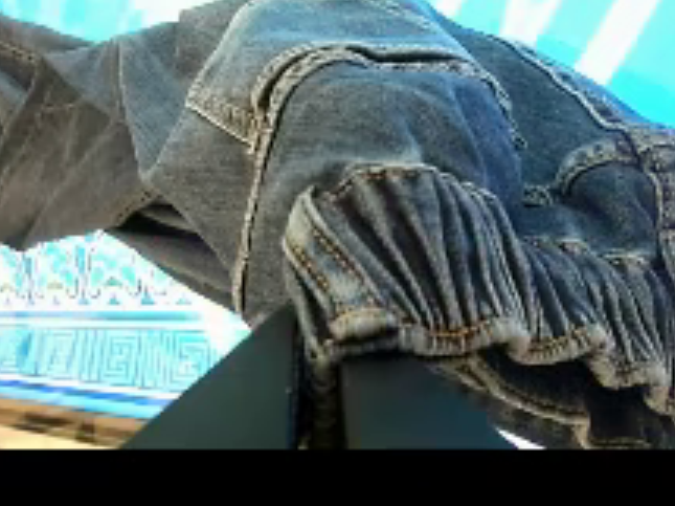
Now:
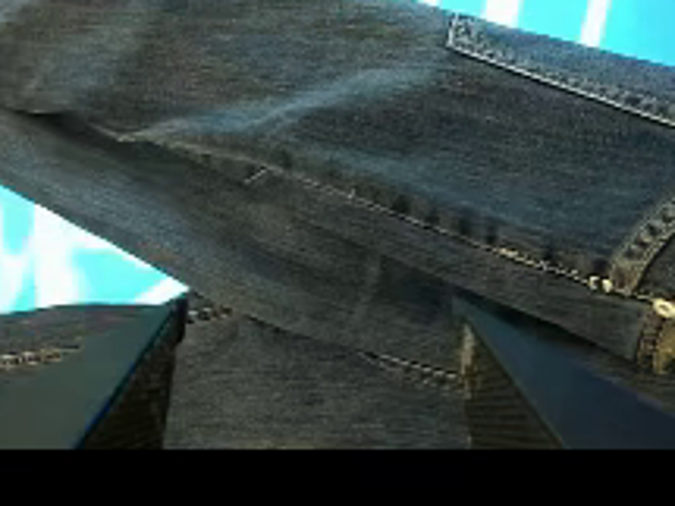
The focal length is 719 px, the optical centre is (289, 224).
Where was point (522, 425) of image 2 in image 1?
on the gripper
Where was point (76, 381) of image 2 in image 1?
on the gripper
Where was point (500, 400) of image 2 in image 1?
on the gripper
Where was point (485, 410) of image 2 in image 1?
on the gripper
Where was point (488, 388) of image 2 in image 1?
on the gripper
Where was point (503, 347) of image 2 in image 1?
on the gripper
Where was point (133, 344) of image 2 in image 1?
on the gripper
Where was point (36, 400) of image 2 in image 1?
on the gripper
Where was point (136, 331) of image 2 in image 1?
on the gripper
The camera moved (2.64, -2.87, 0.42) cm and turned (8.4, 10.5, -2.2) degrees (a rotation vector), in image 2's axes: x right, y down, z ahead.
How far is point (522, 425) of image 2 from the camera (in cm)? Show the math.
Same point in image 1: it moves with the camera, so can't triangulate
Estimated depth ~ 16.2 cm
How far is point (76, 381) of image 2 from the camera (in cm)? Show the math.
Same point in image 1: it moves with the camera, so can't triangulate
Estimated depth ~ 13.8 cm
